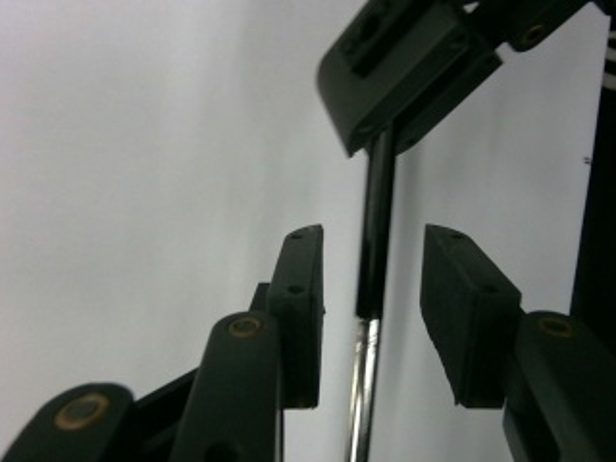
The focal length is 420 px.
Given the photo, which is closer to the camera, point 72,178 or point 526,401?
point 526,401

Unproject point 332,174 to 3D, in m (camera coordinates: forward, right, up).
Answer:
(0.170, 0.010, 0.023)

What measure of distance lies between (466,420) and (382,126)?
131mm

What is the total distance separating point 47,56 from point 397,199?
0.498ft

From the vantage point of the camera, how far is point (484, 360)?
7.2 cm

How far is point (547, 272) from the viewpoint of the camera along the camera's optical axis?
0.544ft

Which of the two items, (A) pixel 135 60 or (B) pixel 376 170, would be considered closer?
(B) pixel 376 170

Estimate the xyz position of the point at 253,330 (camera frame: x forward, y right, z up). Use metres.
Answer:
(0.072, -0.009, -0.017)

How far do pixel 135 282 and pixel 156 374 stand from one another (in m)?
0.038

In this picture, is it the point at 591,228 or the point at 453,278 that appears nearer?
the point at 453,278

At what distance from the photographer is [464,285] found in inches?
2.91

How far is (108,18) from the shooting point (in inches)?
6.85

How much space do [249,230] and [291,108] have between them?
0.171ft

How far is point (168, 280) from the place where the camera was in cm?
17.2

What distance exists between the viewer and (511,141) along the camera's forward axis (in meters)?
0.167

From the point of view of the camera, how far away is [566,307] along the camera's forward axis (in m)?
0.166

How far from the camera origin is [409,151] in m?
0.169

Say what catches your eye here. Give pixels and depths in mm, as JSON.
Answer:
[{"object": "rod", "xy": [378, 193], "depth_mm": 95}]
